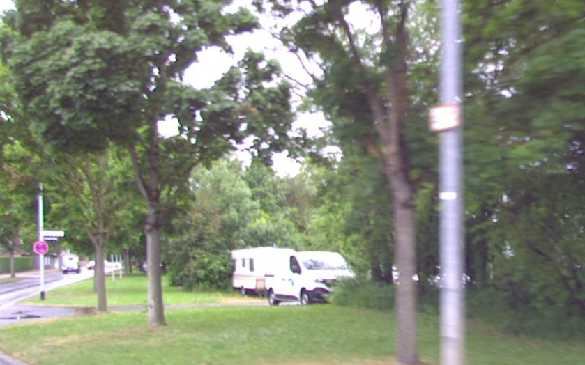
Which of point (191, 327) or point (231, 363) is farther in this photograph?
point (191, 327)

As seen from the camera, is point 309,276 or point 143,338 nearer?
point 143,338

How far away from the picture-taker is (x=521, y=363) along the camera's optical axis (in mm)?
8607

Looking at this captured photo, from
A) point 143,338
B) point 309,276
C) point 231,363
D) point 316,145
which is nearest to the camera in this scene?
point 231,363

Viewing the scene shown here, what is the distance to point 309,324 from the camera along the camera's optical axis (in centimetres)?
1396

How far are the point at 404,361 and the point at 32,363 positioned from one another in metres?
6.49

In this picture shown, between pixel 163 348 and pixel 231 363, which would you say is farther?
pixel 163 348

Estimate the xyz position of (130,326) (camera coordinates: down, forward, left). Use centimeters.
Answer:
(310, 1586, 350)

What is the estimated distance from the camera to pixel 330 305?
19282 millimetres

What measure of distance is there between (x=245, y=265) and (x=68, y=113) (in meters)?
23.4

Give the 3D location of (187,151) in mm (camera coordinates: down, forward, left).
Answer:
(-717, 18271, 2535)

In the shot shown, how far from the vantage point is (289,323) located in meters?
14.8

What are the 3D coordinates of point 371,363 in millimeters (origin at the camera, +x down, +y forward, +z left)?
(2329, 9023, -1046)

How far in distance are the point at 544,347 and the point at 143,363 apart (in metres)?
6.04

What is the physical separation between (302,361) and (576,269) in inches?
255

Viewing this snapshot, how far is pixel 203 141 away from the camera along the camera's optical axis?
15451 mm

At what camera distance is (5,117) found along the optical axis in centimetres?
2393

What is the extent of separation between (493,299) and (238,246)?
85.2 feet

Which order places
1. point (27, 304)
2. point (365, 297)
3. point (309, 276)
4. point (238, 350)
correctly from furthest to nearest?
1. point (27, 304)
2. point (309, 276)
3. point (365, 297)
4. point (238, 350)

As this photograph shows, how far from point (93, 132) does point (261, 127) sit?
352 centimetres

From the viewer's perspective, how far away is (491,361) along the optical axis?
8728mm

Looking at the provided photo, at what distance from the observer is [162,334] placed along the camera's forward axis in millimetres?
14073

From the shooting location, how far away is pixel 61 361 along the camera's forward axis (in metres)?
11.5
